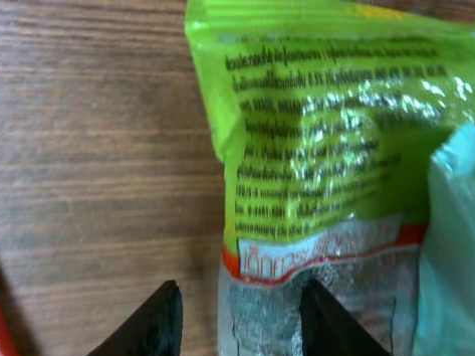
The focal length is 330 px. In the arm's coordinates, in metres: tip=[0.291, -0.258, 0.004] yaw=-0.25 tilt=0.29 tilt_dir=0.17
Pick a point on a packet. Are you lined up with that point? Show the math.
Packet: at (344, 83)
Going straight down, the gripper lands at: (240, 297)
Gap right in the picture ≈ 0.020 m
Gap up in the picture ≈ 0.061 m
Picture right, in the arm's axes = (cos(yaw), sin(yaw)) = (cos(-0.25), sin(-0.25)) = (0.969, -0.247)
Picture up, in the arm's axes = (-sin(yaw), cos(yaw)) = (0.247, 0.969)
Move = gap right · picture right + gap up · picture up = 0.020 · (0.969, -0.247) + 0.061 · (0.247, 0.969) = (0.034, 0.054) m
New position = tip + move = (0.291, -0.258) + (0.034, 0.054) = (0.325, -0.204) m
Distance to move = √(0.034² + 0.054²) = 0.064 m
Lined up (within 0.02 m)? 0.064 ≥ 0.02, so no
